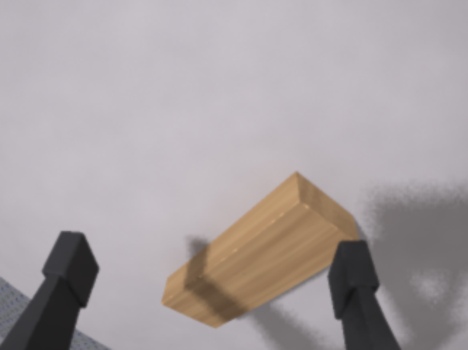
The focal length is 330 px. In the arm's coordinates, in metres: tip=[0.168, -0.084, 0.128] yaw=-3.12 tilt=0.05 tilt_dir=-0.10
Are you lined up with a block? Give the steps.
Block: pixel (260, 254)
Spot straight below the gripper: (223, 175)
Gap right in the image ≈ 0.016 m
Gap up in the image ≈ -0.024 m
Image right, in the arm's axes = (cos(yaw), sin(yaw)) = (cos(-3.12), sin(-3.12)) = (-1.000, -0.022)
Image up, in the arm's axes = (-sin(yaw), cos(yaw)) = (0.022, -1.000)
Move = gap right × image right + gap up × image up = 0.016 × (-1.000, -0.022) + (-0.024) × (0.022, -1.000) = (-0.017, 0.024) m
Goal = tip + move = (0.168, -0.084) + (-0.017, 0.024) = (0.151, -0.060) m
Length of the move = √((-0.017)² + 0.024²) = 0.029 m
Lined up (within 0.02 m)? 0.029 ≥ 0.02, so no
